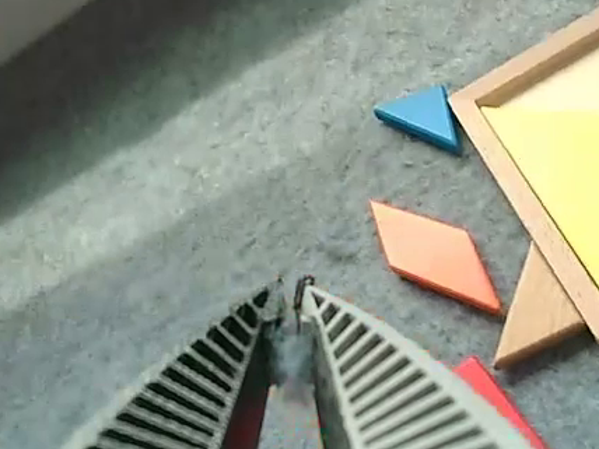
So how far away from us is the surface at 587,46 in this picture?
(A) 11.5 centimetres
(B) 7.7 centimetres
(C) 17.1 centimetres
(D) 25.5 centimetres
D
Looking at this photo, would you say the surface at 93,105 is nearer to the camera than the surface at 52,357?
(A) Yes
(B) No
B
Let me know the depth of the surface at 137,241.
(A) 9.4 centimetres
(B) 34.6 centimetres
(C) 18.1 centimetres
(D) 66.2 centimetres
B
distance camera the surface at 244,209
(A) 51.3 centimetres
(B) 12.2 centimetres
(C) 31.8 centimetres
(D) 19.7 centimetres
C
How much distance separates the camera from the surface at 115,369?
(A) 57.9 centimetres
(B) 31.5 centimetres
B
